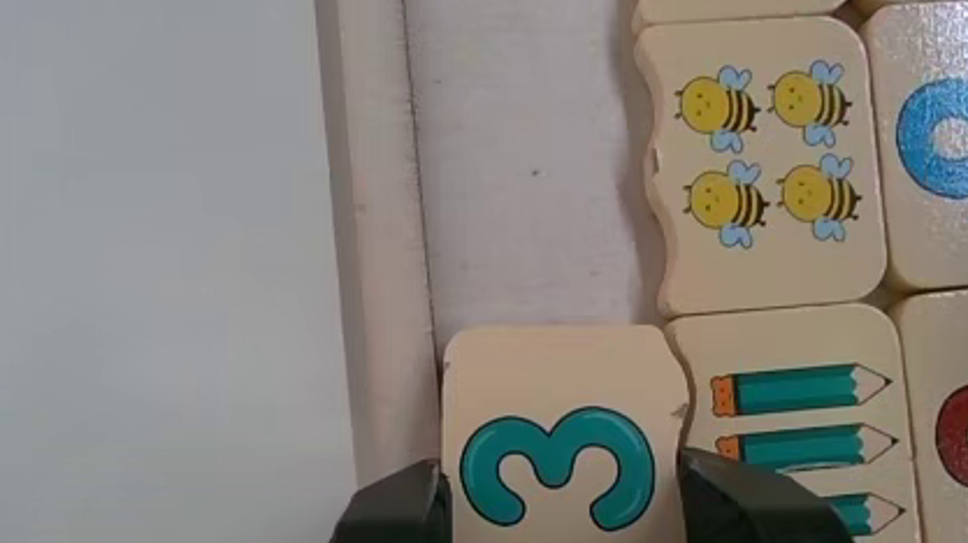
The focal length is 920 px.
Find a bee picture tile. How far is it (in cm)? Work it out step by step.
Location: (760, 170)
Edges: (750, 24), (773, 304)
Span in pixels = sqrt((773 - 750)**2 + (304 - 24)**2) = 281 px
Physical span ~ 3.4 cm
Distance = focal length * physical span / span in pixels = 920 * 3.4 / 281 = 11.1 cm
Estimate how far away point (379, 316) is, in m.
0.112
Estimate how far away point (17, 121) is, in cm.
11.3
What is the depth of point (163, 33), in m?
0.113
